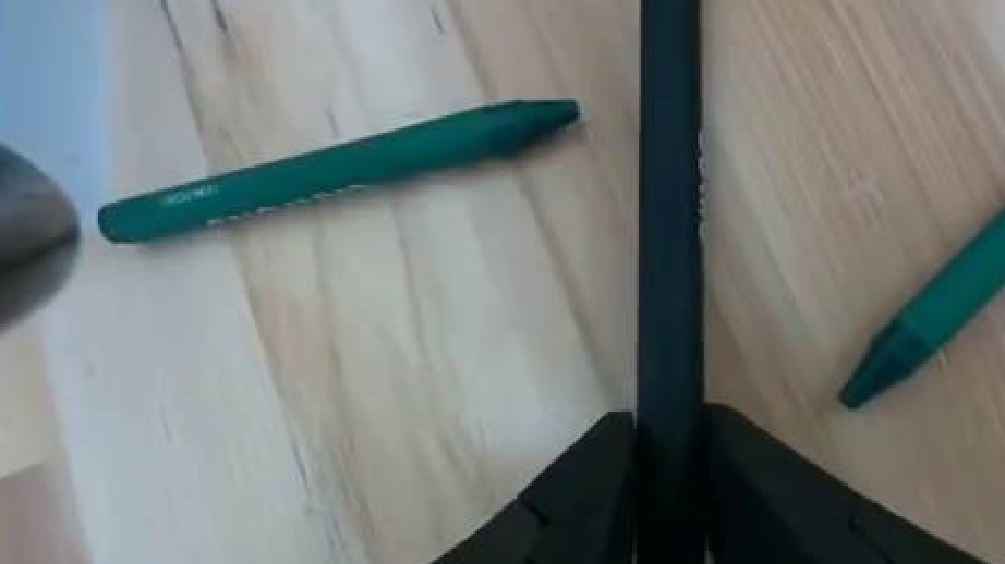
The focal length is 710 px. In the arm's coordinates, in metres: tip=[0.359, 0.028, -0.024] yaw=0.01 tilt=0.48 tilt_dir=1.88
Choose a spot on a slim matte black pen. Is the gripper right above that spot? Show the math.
Slim matte black pen: pixel (668, 251)
Where the gripper would land: (674, 445)
Gap right in the picture: about 0.001 m
Gap up in the picture: about 0.025 m
Picture right, in the arm's axes = (cos(yaw), sin(yaw)) = (cos(0.01), sin(0.01)) = (1.000, 0.010)
Picture up, in the arm's axes = (-sin(yaw), cos(yaw)) = (-0.010, 1.000)
Move = gap right * picture right + gap up * picture up = 0.001 * (1.000, 0.010) + 0.025 * (-0.010, 1.000) = (0.001, 0.025) m
Target = tip + move = (0.359, 0.028) + (0.001, 0.025) = (0.360, 0.053) m
Length of the move = sqrt(0.001^2 + 0.025^2) = 0.025 m
Lined up (within 0.02 m)? 0.025 >= 0.02, so no
